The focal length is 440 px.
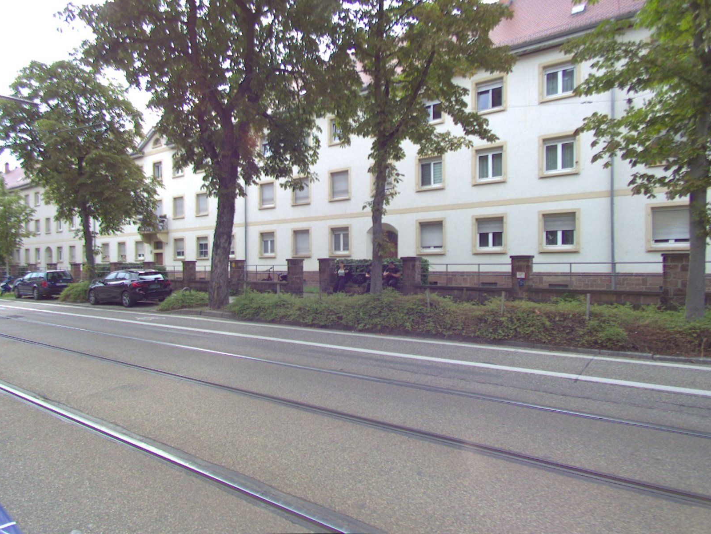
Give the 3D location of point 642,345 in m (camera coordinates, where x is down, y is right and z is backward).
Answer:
(1.27, 4.79, -7.83)

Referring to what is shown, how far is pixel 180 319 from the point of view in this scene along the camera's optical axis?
12867 mm

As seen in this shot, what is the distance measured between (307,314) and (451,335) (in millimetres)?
3997

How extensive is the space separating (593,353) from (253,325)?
25.2ft

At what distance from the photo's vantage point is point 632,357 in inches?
306

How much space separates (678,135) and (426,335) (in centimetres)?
577

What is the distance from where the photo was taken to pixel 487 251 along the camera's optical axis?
2019 cm

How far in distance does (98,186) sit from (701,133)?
20.0m

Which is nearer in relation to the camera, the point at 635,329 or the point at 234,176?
the point at 635,329

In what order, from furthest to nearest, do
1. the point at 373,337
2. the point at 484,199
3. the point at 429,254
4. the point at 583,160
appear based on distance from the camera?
the point at 429,254 → the point at 484,199 → the point at 583,160 → the point at 373,337

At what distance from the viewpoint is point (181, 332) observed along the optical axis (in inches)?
392

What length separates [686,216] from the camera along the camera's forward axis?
16.6 meters

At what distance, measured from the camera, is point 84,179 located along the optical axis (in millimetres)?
18187

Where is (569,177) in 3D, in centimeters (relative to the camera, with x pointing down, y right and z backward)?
(-345, 845, -1834)

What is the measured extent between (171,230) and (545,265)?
25.7 metres

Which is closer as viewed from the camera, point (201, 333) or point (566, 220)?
point (201, 333)

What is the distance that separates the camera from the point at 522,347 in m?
8.50

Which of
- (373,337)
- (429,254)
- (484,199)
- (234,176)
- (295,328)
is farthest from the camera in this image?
(429,254)

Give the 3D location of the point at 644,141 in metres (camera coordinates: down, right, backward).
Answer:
(-2.31, 5.46, -8.85)

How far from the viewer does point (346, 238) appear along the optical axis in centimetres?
2427

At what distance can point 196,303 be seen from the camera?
15.6 meters

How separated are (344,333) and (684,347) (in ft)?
20.5

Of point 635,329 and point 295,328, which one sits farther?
point 295,328
